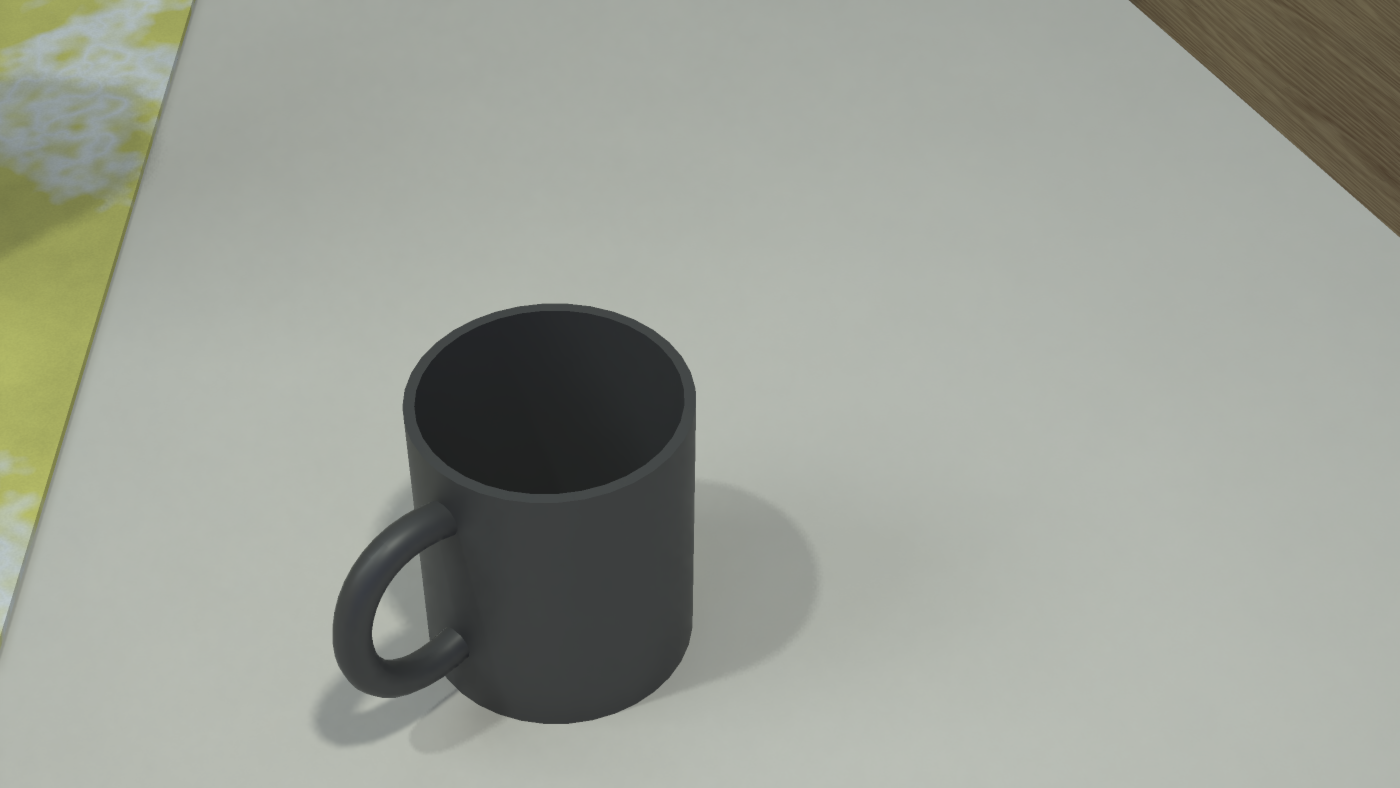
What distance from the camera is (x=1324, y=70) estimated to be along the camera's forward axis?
2199 mm

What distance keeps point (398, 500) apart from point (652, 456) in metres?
0.09

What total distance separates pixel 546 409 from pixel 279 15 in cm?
30.8

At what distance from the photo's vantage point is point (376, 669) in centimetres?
51.9

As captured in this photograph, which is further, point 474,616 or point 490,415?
point 490,415

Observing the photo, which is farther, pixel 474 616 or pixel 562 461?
pixel 562 461

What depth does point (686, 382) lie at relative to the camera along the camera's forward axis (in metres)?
0.53

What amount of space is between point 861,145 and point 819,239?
0.06 metres

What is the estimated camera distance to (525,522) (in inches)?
19.77

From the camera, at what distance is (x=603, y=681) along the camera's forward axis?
54.7 cm

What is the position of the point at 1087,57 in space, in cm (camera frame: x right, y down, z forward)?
(15.0, -13.1, 79.7)

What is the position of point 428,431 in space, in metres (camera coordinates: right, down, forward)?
(-0.072, 0.010, 0.545)

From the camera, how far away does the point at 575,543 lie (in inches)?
20.01

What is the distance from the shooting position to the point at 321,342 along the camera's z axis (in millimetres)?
669

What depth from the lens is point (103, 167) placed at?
2.402 ft

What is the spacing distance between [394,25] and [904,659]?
366 millimetres

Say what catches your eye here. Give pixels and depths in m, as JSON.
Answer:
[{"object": "mug", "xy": [539, 564], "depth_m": 0.512}]

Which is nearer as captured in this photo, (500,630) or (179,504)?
(500,630)
